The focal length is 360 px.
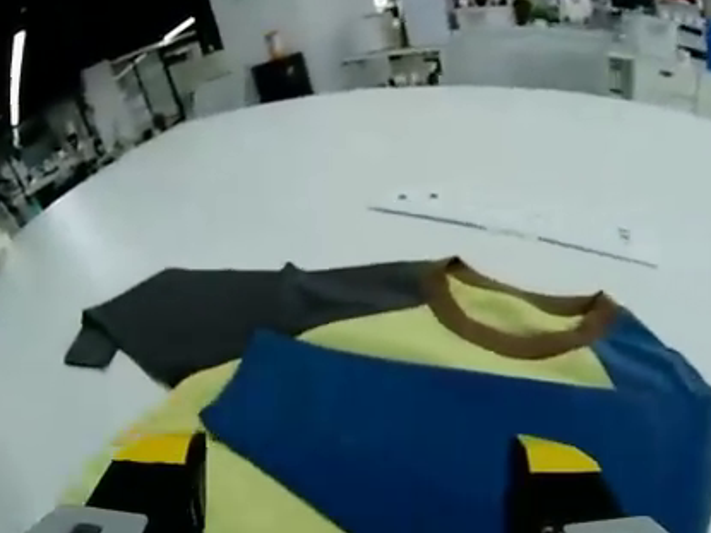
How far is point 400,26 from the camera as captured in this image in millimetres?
2051

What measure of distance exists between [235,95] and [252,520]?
5.252ft

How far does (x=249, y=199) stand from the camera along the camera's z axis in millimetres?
491

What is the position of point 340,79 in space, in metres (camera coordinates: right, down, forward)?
(-0.114, -1.460, 2.580)

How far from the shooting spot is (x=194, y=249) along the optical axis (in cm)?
40.9

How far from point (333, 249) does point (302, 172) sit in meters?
0.235

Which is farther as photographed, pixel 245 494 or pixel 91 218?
pixel 91 218

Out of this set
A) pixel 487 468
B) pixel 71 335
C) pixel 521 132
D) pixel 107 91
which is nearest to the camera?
pixel 487 468

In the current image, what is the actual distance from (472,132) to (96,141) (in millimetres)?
5573

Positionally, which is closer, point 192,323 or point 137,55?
point 192,323

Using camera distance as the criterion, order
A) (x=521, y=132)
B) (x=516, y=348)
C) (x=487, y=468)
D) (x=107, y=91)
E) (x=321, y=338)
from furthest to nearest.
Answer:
(x=107, y=91) → (x=521, y=132) → (x=321, y=338) → (x=516, y=348) → (x=487, y=468)

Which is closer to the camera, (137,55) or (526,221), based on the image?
(526,221)

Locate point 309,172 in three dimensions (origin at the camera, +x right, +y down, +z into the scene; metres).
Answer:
(-0.068, -0.139, 0.522)

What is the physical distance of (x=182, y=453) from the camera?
8.1 centimetres

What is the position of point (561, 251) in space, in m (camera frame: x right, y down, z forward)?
(0.169, -0.013, 0.266)

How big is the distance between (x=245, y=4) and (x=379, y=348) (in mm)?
3150

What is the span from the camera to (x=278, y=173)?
54.8 cm

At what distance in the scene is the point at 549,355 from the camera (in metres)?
0.188

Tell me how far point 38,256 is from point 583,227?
1008 millimetres

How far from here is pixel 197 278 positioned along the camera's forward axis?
348 mm

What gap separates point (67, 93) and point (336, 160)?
5530mm

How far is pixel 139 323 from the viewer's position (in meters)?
0.308

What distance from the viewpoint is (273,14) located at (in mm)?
2276
